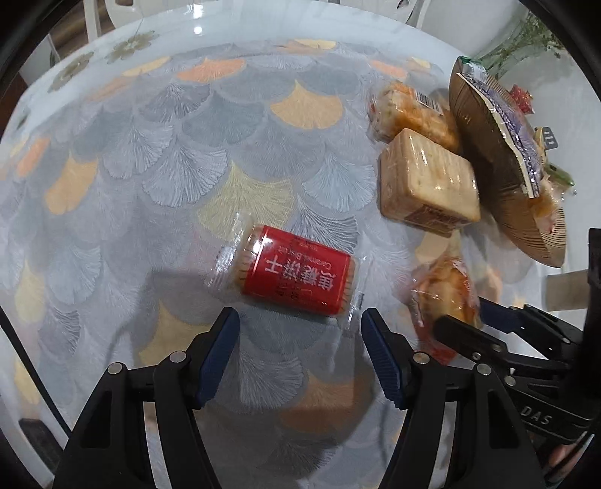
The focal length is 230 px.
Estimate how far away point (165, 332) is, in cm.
10.7
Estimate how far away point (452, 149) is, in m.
0.15
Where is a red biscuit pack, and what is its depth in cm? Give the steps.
Pixel: (296, 275)
Opposite edges: (281, 305), (300, 236)
Span in the image = √((300 - 281)² + (305 - 236)²) = 72 px
Physical span ≈ 3.7 cm
Distance from the camera = focal length × physical span / span in the image = 230 × 3.7 / 72 = 11.8 cm
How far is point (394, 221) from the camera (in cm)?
15.0
